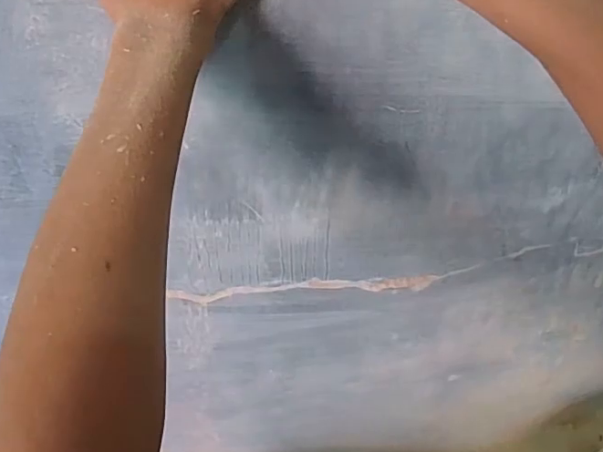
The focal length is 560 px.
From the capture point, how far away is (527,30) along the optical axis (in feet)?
0.616

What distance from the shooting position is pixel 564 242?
0.504 meters

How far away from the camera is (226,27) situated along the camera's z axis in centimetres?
32.3

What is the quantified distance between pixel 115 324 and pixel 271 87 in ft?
0.667

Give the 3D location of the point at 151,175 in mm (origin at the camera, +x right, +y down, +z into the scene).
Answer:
(-65, -21, 238)

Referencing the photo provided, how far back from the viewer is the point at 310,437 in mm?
684

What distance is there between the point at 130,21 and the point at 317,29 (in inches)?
4.65

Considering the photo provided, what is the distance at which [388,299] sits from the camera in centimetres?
51.4

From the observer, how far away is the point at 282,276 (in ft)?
1.542

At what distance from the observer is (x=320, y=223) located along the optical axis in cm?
43.7

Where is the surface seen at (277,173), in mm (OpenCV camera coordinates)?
(-17, -38, 401)

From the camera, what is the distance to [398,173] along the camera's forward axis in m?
0.415

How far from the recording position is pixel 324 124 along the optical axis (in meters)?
0.377

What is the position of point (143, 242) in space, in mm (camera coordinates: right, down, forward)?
(-66, 8, 231)
